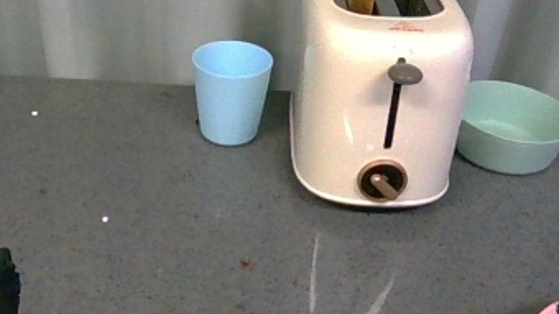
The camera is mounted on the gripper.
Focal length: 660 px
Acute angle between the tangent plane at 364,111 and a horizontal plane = 90°
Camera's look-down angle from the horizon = 33°
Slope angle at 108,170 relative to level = 0°
